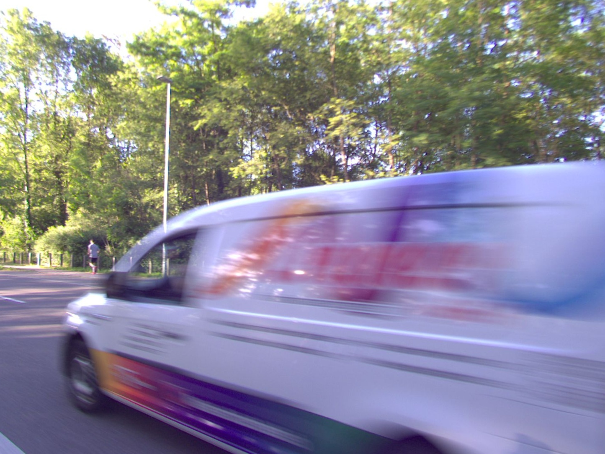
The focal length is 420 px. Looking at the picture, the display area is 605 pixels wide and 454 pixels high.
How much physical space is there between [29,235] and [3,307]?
26.0m

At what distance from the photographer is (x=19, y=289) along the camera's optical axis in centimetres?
1314

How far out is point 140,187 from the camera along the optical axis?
71.9 ft

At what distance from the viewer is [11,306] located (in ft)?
30.8

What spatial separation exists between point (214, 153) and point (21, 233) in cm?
1957

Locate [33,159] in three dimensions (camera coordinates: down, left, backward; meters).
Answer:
(-6.04, 24.84, -36.21)

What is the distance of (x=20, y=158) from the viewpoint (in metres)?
31.5

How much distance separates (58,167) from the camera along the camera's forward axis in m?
31.8

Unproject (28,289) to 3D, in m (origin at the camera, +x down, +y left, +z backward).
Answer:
(2.02, 9.21, -13.10)

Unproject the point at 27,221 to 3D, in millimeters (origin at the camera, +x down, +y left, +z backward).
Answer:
(-422, 22121, -31499)

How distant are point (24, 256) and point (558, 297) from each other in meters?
38.5

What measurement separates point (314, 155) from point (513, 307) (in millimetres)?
27648

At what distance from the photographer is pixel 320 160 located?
30522mm

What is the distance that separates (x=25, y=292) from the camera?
39.9 feet

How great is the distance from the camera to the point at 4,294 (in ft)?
37.8

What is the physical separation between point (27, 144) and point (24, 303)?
2488cm

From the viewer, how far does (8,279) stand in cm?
1617
